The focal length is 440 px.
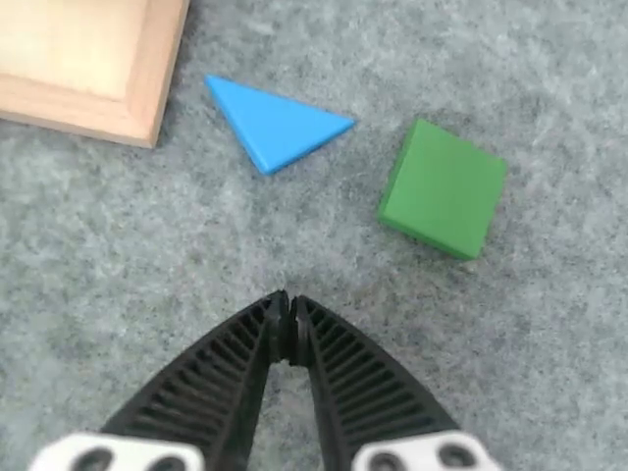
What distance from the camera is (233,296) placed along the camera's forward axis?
0.444ft

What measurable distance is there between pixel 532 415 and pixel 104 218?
15.1 cm

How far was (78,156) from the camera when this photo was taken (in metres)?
0.131

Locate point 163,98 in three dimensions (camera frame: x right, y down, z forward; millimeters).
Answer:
(-47, -40, 131)

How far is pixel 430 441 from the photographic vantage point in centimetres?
7.3

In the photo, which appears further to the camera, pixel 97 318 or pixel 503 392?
pixel 503 392

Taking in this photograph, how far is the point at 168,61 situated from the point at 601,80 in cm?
15.9

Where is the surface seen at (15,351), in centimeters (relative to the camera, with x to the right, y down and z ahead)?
(-8.5, 3.2, 12.2)

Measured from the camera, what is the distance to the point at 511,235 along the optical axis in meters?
0.157

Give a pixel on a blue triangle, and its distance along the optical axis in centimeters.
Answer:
(276, 128), 13.5 centimeters

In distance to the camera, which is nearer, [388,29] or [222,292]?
[222,292]

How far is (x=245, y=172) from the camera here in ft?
0.461

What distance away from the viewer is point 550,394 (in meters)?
0.152

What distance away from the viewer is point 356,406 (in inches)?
3.42

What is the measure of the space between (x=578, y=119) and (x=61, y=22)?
17.9 centimetres

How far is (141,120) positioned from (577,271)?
0.155 metres

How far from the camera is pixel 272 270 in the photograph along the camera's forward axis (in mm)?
139

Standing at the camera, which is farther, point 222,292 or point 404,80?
point 404,80
